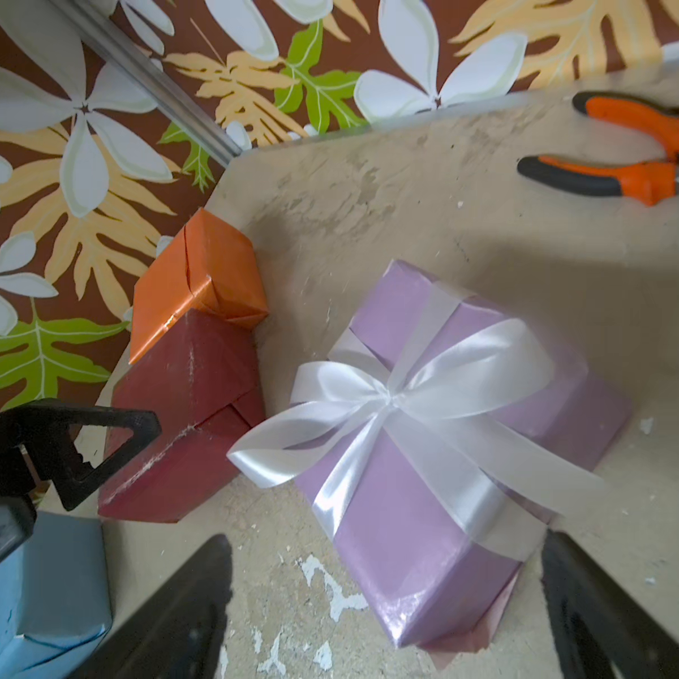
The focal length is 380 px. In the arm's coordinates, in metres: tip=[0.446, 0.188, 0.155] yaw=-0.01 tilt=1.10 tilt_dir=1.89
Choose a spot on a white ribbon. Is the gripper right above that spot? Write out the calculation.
White ribbon: pixel (464, 454)
Spot straight below the gripper: (532, 572)
Error right in the picture ~ 0.002 m
Error up in the picture ~ 0.036 m
Picture right, in the arm's axes = (cos(yaw), sin(yaw)) = (cos(-0.01), sin(-0.01)) = (1.000, -0.010)
Picture up, in the arm's axes = (-sin(yaw), cos(yaw)) = (0.010, 1.000)
Move = error right * picture right + error up * picture up = 0.002 * (1.000, -0.010) + 0.036 * (0.010, 1.000) = (0.002, 0.036) m
New position = tip + move = (0.446, 0.188) + (0.002, 0.036) = (0.448, 0.224) m
Length of the move = sqrt(0.002**2 + 0.036**2) = 0.036 m
Lined up (within 0.02 m)? 0.036 >= 0.02, so no
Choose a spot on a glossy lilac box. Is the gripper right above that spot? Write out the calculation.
Glossy lilac box: pixel (430, 581)
Spot straight below the gripper: (532, 572)
Error right in the picture ~ -0.022 m
Error up in the picture ~ -0.005 m
Picture right, in the arm's axes = (cos(yaw), sin(yaw)) = (cos(-0.01), sin(-0.01)) = (1.000, -0.010)
Picture up, in the arm's axes = (-sin(yaw), cos(yaw)) = (0.010, 1.000)
Move = error right * picture right + error up * picture up = -0.022 * (1.000, -0.010) + (-0.005) * (0.010, 1.000) = (-0.022, -0.005) m
New position = tip + move = (0.446, 0.188) + (-0.022, -0.005) = (0.424, 0.183) m
Length of the move = sqrt((-0.022)**2 + (-0.005)**2) = 0.023 m
Lined up (within 0.02 m)? 0.023 >= 0.02, so no
